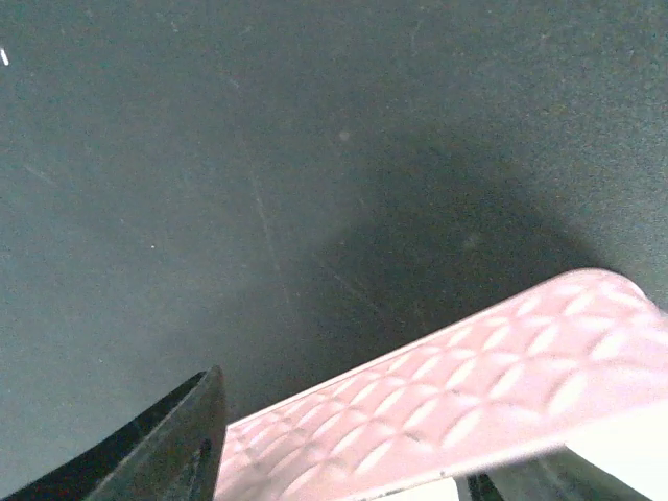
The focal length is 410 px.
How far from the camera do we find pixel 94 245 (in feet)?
0.44

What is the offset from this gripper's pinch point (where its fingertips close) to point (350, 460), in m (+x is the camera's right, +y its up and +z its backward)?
(0.002, -0.009, 0.013)

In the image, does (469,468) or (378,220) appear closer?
(469,468)

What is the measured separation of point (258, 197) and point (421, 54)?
0.05m

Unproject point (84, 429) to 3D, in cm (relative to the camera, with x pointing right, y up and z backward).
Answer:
(-10.0, -7.0, -16.1)

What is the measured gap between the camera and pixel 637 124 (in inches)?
3.29

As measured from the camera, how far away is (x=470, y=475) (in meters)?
0.08

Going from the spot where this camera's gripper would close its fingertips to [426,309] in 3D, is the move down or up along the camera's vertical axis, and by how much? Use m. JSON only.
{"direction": "up", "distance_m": 0.018}

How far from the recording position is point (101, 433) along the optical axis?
15.9cm

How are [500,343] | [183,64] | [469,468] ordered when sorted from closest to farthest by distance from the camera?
[469,468]
[500,343]
[183,64]

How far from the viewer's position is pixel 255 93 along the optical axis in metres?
0.10

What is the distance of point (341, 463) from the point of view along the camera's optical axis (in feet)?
0.27

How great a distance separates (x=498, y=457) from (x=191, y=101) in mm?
108

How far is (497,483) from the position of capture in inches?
2.42

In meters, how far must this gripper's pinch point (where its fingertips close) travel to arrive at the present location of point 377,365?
0.02

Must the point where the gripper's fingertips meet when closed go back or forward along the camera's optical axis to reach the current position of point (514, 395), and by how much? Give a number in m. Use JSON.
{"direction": "back", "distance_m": 0.024}

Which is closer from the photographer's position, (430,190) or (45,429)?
(430,190)

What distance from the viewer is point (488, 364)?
0.272 feet

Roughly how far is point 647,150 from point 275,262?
9.1 cm

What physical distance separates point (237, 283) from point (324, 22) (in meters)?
0.07

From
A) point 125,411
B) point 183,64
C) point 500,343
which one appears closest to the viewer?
point 500,343

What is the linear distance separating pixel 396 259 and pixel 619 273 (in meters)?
0.05

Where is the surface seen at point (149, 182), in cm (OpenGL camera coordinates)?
(-5.5, 2.1, -12.1)

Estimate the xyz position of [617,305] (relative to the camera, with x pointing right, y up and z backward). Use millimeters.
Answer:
(56, -10, -81)

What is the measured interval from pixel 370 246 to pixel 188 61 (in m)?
0.07

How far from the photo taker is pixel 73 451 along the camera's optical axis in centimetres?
16.7

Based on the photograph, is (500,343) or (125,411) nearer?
(500,343)
